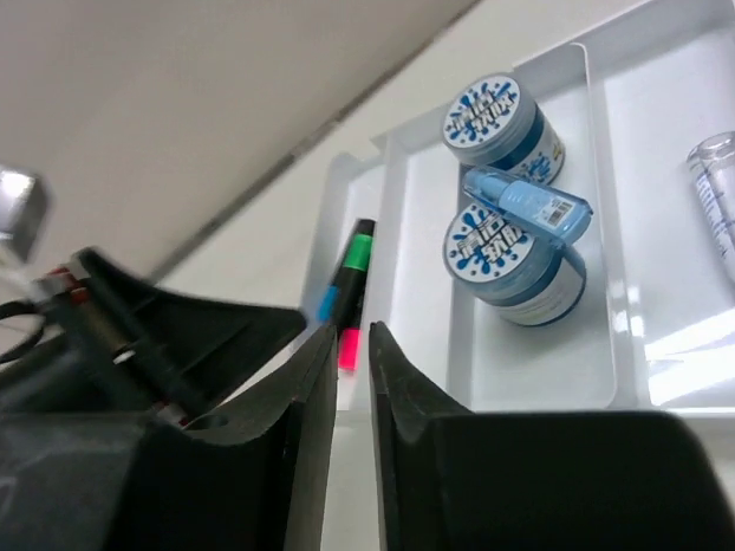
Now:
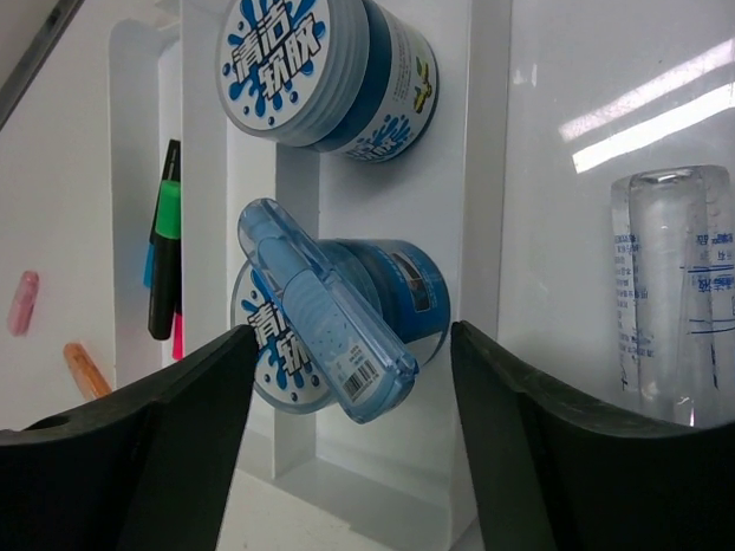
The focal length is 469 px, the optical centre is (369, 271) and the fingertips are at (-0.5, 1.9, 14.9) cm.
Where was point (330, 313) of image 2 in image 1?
[535, 191]
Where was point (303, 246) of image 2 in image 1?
[510, 175]
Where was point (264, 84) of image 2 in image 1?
[475, 127]
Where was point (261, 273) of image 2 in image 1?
[480, 197]
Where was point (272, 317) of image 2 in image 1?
[478, 236]
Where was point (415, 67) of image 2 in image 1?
[553, 135]
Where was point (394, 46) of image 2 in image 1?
[544, 119]
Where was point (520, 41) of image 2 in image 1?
[614, 129]
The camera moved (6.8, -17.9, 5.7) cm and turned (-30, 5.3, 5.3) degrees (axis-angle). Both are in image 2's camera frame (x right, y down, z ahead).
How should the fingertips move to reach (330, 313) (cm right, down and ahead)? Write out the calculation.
In image 1: (535, 191)
Lens distortion: small
With the camera's turn undone = (535, 191) rotated by (30, -5.3, -5.3) degrees = (503, -129)
Disparity in y = -129 - 313 = -442 px
Pixels from centre = -129 - 271 = -400 px
Depth = (focal length · move down - pixels from centre · move ahead) / disparity = (469 · (-17.9) - (-400) · 5.7) / (-442) = (-8395.1 - (-2280)) / (-442) = -6115.1 / (-442) = 13.8 cm
Right of the camera = (x - centre x) · depth / focal length = (330 - 369) · 13.8 / 469 = -1.1 cm
Down from the camera = (y - centre y) · depth / focal length = (313 - 271) · 13.8 / 469 = 1.2 cm
From the fingertips = (right, down, depth) - fingertips = (-1.1, 1.2, 13.8) - (-0.5, 1.9, 14.9) = (-0.6, -0.7, -1.1) cm
Would the fingertips close on that exact spot? maybe
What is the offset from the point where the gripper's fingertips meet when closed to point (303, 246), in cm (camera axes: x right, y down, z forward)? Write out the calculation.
In image 1: (510, 175)
Lens distortion: small
With the camera's turn undone = (510, 175) rotated by (30, -5.3, -5.3) degrees = (473, -153)
Disparity in y = -153 - 246 = -399 px
Pixels from centre = -153 - 271 = -424 px
Depth = (focal length · move down - pixels from centre · move ahead) / disparity = (469 · (-17.9) - (-424) · 5.7) / (-399) = (-8395.1 - (-2416.8)) / (-399) = -5978.3 / (-399) = 15.0 cm
Right of the camera = (x - centre x) · depth / focal length = (303 - 369) · 15.0 / 469 = -2.1 cm
Down from the camera = (y - centre y) · depth / focal length = (246 - 271) · 15.0 / 469 = -0.8 cm
From the fingertips = (right, down, depth) - fingertips = (-2.1, -0.8, 15.0) - (-0.5, 1.9, 14.9) = (-1.6, -2.7, 0.1) cm
Would the fingertips close on that exact spot? no
